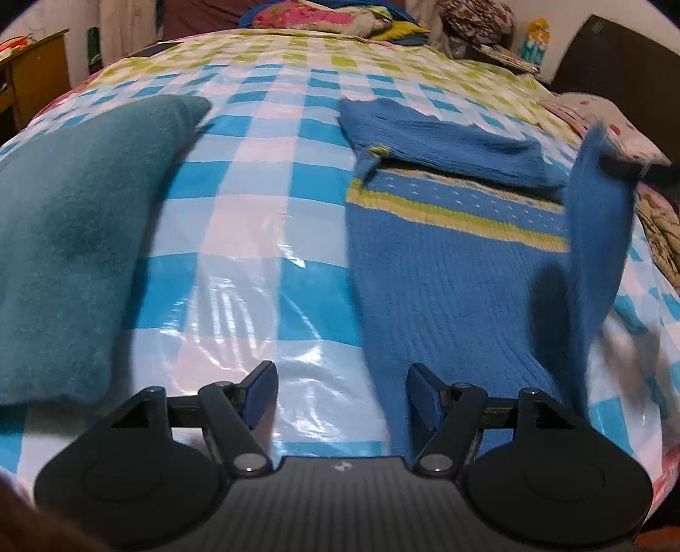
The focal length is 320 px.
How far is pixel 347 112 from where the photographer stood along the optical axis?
32.0 cm

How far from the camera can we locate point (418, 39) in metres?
1.35

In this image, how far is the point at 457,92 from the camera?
58.5 cm

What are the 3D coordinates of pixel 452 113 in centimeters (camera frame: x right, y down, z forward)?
(19.7, -32.5, 47.3)

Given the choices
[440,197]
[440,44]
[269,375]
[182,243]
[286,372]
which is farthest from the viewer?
[440,44]

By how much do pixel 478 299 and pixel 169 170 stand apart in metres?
0.28

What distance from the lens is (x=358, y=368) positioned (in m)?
0.17

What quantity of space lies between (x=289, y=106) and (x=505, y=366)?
0.39 metres

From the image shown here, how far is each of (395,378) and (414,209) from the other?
0.468 ft

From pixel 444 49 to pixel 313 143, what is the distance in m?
2.03

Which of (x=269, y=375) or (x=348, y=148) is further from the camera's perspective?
(x=348, y=148)

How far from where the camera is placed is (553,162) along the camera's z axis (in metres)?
0.47

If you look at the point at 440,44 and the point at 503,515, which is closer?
the point at 503,515

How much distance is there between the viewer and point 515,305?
0.20 m

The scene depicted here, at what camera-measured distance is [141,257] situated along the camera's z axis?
19.1 centimetres

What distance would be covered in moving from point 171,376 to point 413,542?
0.499ft

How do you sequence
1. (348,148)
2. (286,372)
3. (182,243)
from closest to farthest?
1. (286,372)
2. (182,243)
3. (348,148)

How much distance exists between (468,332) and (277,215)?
15.5cm

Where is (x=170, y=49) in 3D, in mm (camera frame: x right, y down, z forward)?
(-539, -770, 652)

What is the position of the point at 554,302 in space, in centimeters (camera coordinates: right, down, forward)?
(16.9, 0.6, 21.0)

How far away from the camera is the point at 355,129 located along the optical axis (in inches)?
11.88

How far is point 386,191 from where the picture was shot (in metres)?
0.25

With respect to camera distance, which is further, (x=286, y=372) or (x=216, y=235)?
(x=216, y=235)
